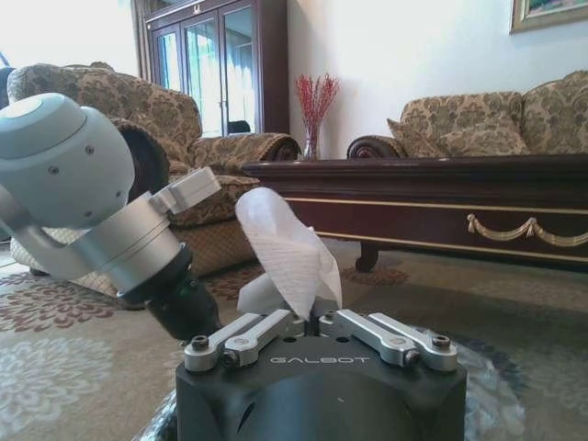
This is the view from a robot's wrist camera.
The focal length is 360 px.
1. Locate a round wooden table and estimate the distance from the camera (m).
There isn't a round wooden table in this view.
2. Distance between the point at (381, 104) and the point at (522, 318) please
They're about 2.18 meters apart.
3. How far away does the table at (441, 197) sit from the point where this was shot?
Around 0.80 meters.
